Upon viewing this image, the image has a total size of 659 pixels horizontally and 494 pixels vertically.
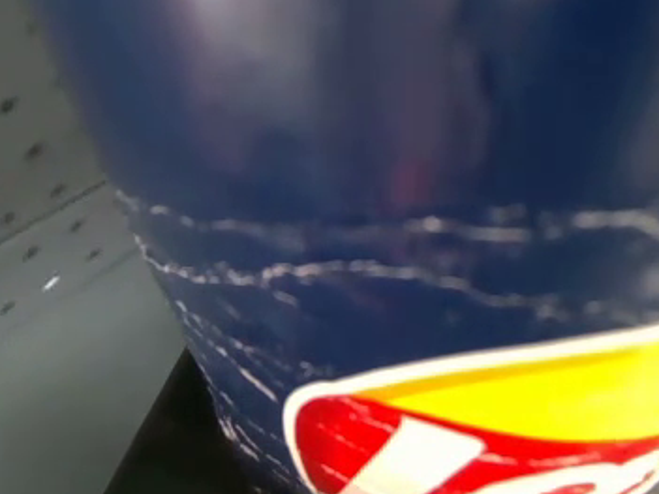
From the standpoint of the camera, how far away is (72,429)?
0.901 feet

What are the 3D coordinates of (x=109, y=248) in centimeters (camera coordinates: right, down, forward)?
(-11.6, 0.1, 32.7)

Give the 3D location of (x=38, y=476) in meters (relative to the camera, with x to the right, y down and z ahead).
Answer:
(-0.124, 0.098, 0.259)

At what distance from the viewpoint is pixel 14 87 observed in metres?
0.243

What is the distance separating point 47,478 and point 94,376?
50 millimetres

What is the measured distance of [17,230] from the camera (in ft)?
0.927

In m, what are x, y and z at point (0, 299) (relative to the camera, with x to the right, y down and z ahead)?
(-0.159, 0.026, 0.299)

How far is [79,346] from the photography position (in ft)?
0.989

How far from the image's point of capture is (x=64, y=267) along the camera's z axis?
314 millimetres

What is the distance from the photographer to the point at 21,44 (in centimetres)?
23.6

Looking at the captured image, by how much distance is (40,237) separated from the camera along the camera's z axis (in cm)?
29.3

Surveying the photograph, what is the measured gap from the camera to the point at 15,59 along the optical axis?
0.779 ft

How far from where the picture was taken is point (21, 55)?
0.780ft
